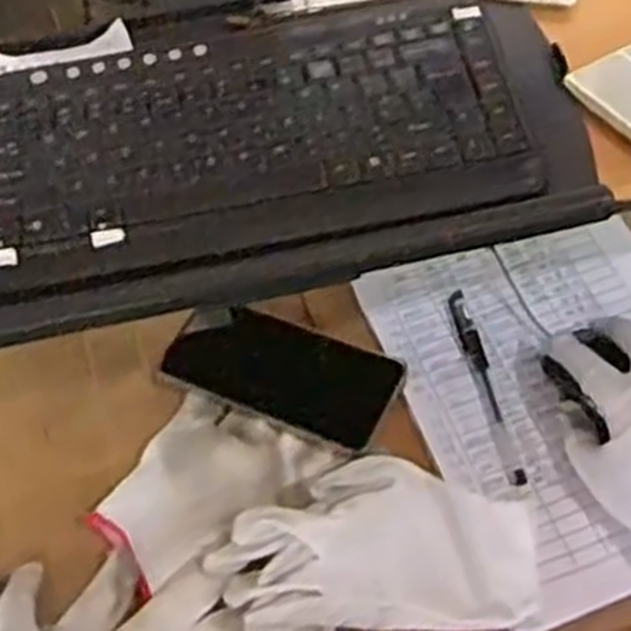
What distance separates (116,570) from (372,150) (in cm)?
30.6

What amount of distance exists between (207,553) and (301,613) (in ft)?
0.248

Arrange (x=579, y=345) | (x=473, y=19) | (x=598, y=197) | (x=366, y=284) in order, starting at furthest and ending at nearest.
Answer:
1. (x=366, y=284)
2. (x=579, y=345)
3. (x=473, y=19)
4. (x=598, y=197)

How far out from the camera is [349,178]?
0.541 m

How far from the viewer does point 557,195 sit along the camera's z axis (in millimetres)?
529

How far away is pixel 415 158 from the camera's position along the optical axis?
544 mm

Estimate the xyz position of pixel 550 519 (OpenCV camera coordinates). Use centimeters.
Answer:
(14.6, 12.5, 63.0)

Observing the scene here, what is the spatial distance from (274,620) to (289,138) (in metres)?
0.275

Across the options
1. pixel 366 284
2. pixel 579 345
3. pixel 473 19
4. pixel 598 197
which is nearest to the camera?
pixel 598 197

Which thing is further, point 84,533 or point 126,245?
point 84,533

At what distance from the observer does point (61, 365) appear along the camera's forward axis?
2.374 feet

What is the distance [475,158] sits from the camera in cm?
54.2

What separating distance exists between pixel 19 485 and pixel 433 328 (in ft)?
0.970

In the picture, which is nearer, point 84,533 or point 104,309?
point 104,309

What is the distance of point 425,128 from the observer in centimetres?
55.1

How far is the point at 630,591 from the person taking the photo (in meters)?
0.599

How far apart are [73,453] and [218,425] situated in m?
0.096

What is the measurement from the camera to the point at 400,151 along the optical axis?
54.6 cm

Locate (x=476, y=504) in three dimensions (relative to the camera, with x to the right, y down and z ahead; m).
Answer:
(0.100, 0.116, 0.628)

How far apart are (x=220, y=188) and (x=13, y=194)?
0.385ft

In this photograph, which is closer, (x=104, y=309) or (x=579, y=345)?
(x=104, y=309)

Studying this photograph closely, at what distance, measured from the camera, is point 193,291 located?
1.764ft

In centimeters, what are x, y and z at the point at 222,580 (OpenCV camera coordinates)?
(-5.5, 15.7, 61.9)
